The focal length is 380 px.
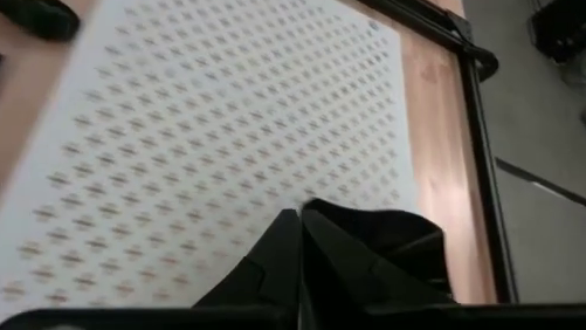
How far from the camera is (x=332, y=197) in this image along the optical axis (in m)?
0.236

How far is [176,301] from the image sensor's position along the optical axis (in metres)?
0.169

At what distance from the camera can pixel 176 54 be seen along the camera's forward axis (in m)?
0.224

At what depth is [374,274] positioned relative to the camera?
71mm

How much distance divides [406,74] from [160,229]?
1.687 ft

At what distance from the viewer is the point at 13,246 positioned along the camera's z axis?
0.147m

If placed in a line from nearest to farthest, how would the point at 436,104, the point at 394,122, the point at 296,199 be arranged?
the point at 296,199
the point at 394,122
the point at 436,104

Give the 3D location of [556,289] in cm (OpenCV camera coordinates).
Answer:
(128.2, 60.8, 192.3)

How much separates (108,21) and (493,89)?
8.724ft

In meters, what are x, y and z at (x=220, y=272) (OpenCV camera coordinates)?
(-0.035, 0.052, 0.184)

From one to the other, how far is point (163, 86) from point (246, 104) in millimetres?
50

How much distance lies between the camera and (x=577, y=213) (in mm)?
2319

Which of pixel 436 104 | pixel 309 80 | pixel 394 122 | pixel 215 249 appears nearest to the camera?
pixel 215 249

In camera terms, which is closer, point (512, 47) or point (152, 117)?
point (152, 117)

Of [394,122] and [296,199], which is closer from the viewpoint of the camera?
[296,199]

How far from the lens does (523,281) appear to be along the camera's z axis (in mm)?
1838

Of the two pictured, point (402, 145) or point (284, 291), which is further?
point (402, 145)

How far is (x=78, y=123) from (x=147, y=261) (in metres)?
0.075

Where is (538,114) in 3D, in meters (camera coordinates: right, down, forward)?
(1.622, -0.337, 2.606)

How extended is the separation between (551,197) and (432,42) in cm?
204.2

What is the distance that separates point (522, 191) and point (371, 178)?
223.2cm

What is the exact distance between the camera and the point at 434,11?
0.687 meters

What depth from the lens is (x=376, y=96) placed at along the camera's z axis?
29.6 cm
